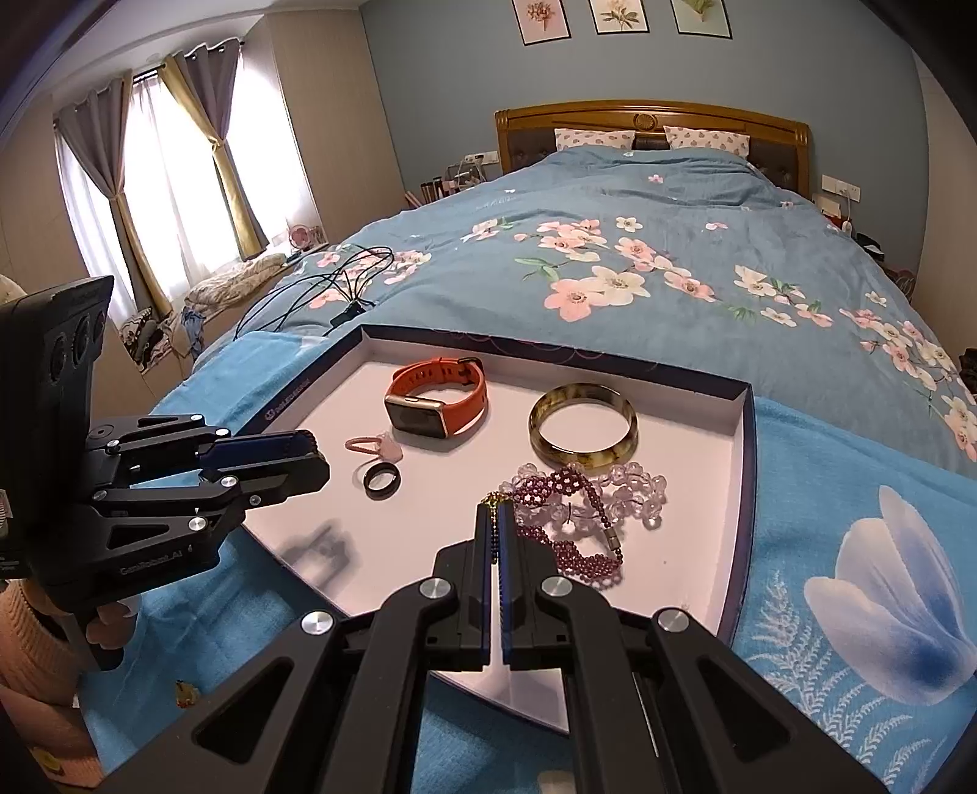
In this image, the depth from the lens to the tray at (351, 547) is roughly 7.1 in.
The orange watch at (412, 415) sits 8.7 in from the camera.
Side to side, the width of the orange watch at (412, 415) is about 2.5 in.
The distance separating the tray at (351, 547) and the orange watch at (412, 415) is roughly 3.4 in.
